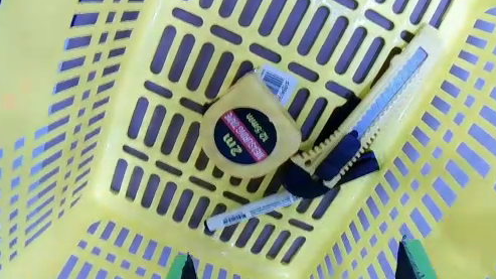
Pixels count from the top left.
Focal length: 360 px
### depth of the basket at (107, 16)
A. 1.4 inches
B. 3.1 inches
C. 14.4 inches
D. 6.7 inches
D. 6.7 inches

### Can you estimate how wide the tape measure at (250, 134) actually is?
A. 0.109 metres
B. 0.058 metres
B. 0.058 metres

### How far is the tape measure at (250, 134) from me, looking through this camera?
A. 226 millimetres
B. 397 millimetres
A. 226 millimetres

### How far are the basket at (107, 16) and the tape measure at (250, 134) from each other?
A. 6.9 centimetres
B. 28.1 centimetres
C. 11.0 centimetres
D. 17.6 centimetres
C. 11.0 centimetres

